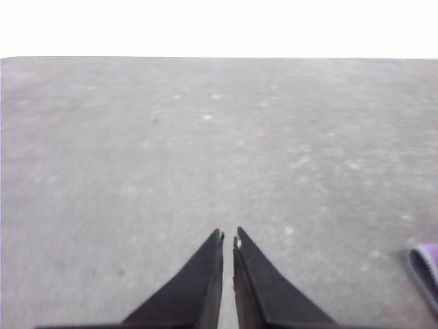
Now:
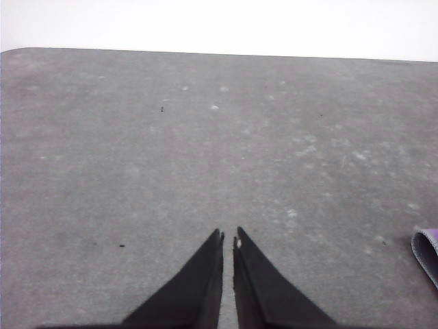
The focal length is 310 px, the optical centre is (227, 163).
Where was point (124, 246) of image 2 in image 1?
[125, 274]
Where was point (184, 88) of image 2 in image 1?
[176, 97]
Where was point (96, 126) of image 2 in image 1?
[89, 143]
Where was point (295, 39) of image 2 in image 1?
[286, 41]
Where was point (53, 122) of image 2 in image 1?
[45, 140]
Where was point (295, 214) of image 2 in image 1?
[293, 230]
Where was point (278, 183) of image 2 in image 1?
[274, 198]
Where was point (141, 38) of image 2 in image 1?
[130, 43]
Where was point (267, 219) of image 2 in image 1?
[265, 238]
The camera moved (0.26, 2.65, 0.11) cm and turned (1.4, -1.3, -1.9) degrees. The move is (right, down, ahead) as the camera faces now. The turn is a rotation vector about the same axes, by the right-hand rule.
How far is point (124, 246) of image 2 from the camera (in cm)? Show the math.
In image 1: (125, 274)
Lens distortion: small
Corrected for the turn = (125, 274) rotated by (-1.4, 1.3, 1.9) degrees = (128, 278)
Shift in y = 278 − 246 = 32 px
Pixels from centre = 278 − 163 = 115 px
Depth = (focal length × move down − pixels from centre × move ahead) / shift = (310 × 2.65 − 115 × 0.11) / 32 = (821.5 − 12.65) / 32 = 808.85 / 32 = 25.3 cm
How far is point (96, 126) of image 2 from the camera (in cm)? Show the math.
In image 1: (89, 143)
Lens distortion: small
Corrected for the turn = (89, 143) rotated by (-1.4, 1.3, 1.9) degrees = (98, 146)
Shift in y = 146 − 126 = 20 px
Pixels from centre = 146 − 163 = -17 px
Depth = (focal length × move down − pixels from centre × move ahead) / shift = (310 × 2.65 − (-17) × 0.11) / 20 = (821.5 − (-1.87)) / 20 = 823.37 / 20 = 41.2 cm
